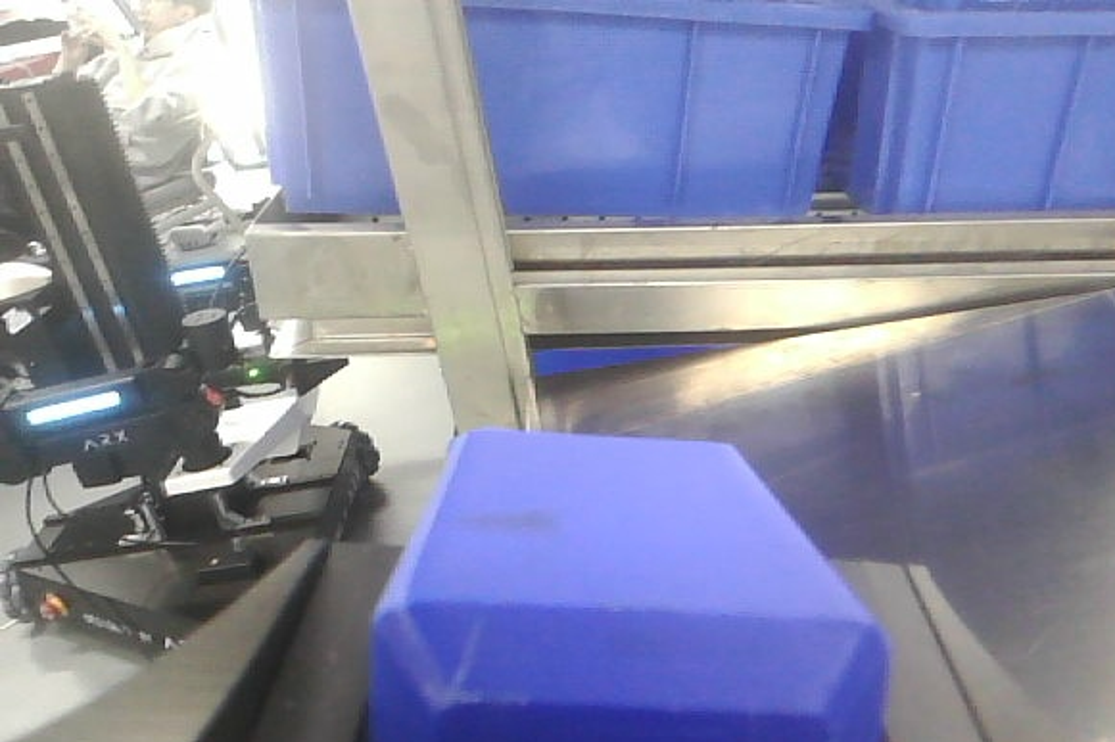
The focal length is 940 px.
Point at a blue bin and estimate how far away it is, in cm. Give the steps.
Location: (628, 679)
Opposite edges: (373, 674), (885, 678)
Apparent span = sqrt((885 - 373)^2 + (678 - 674)^2) = 512 px
True span: about 4.0 cm
Distance from the camera = focal length * true span / apparent span = 940 * 4.0 / 512 = 7.3 cm
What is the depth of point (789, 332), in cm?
71.2
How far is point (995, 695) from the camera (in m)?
0.09
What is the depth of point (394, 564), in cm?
10.6
